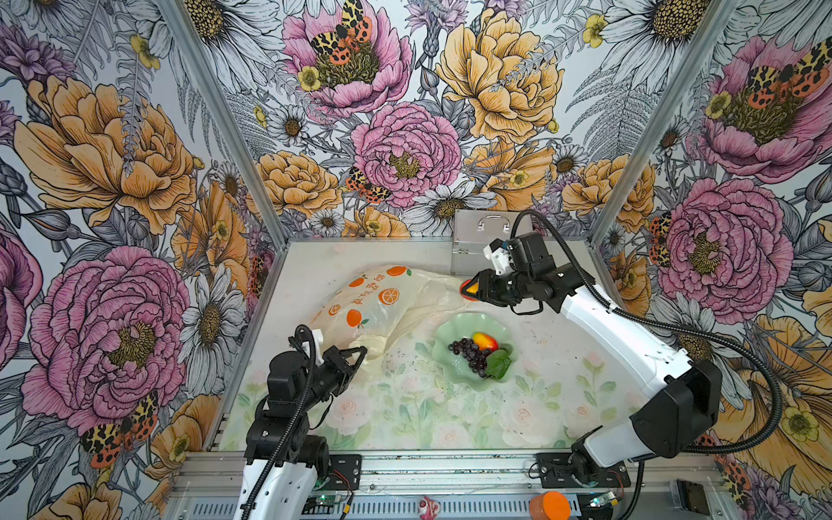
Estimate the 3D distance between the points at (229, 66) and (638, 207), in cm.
123.4
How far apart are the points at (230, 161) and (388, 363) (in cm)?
74.7
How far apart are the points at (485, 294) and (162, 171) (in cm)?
74.3
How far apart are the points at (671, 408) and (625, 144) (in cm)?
86.3
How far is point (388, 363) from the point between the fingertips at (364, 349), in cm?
20.1
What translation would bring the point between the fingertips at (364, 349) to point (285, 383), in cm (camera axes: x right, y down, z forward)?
-8.9, 0.5, -21.2
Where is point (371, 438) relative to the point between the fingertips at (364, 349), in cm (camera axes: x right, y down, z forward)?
0.7, 23.0, 5.2
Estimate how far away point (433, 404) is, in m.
0.857
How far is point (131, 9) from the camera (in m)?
0.644
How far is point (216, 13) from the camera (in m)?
0.756
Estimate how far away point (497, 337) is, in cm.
94.9
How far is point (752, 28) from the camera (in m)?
0.685
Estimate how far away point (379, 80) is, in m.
0.872
